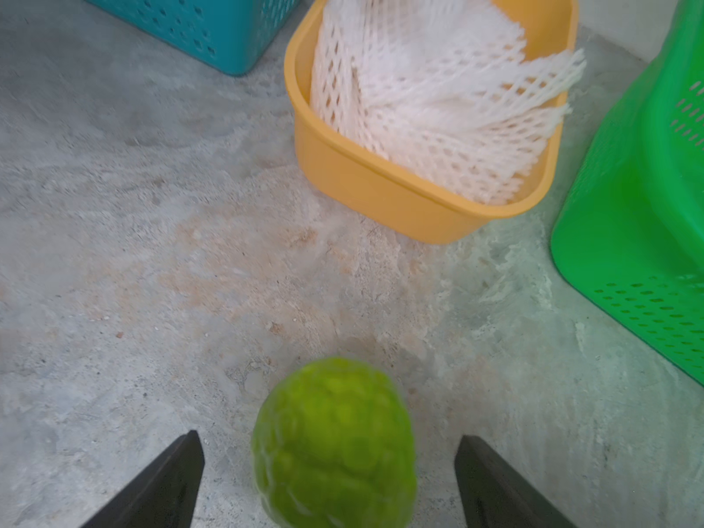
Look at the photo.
Question: Tell me the distance from the viewpoint to the spot at pixel (84,331). (Unit: cm) A rough figure will do. Digits only.
Answer: 15

Question: Need depth of the spot at pixel (282,280) from the camera. (Unit: cm) A rough figure will do. Digits only.
Answer: 19

Question: Depth estimate for the spot at pixel (423,383), please. (Unit: cm) A rough figure will do. Digits only.
Answer: 19

Question: Checking: how far is the spot at pixel (451,129) from my camera right now? (Unit: cm) A rough figure will do. Digits only.
Answer: 19

Question: distance from camera to the spot at pixel (44,78)? (Unit: cm) A rough figure will do. Digits only.
Answer: 20

Question: How far would I have to move to get from the spot at pixel (84,331) to the spot at pixel (451,129) in a straight line? (Unit: cm) A rough figure will do. Digits only.
Answer: 24

Question: The spot at pixel (423,383) is how far from the spot at pixel (282,280)? (Unit: cm) A rough figure will do. Digits only.
Answer: 11

